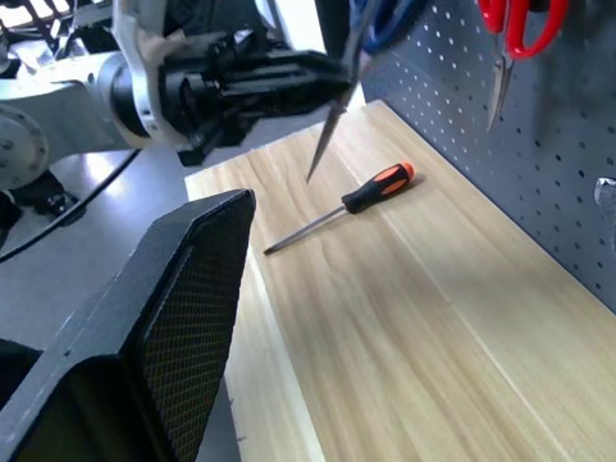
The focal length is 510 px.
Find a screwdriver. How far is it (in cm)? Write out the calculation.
Position in the image: (397, 175)
Opposite edges: (266, 254), (413, 168)
Span in pixels = √((413 − 266)² + (254 − 168)²) = 170 px
True span ≈ 17.9 cm
Distance from the camera = focal length × true span ÷ span in pixels = 510 × 17.9 ÷ 170 = 53.7 cm
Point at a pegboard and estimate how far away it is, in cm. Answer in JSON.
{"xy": [594, 108], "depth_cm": 30.4}
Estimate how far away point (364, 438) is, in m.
0.342
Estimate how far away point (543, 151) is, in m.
0.384
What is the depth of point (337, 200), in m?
0.562
